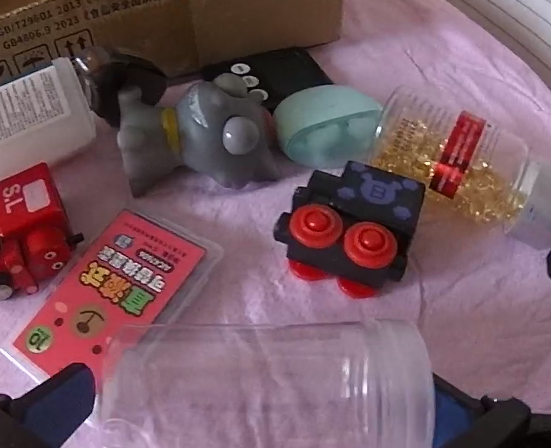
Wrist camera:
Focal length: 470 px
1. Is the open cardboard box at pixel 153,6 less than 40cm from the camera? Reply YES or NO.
YES
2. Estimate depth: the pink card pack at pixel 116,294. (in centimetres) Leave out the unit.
17.4
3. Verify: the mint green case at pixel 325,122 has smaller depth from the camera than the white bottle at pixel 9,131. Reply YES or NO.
NO
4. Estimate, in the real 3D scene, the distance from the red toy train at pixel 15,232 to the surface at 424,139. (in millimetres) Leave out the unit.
176
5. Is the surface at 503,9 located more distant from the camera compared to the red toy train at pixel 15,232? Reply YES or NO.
YES
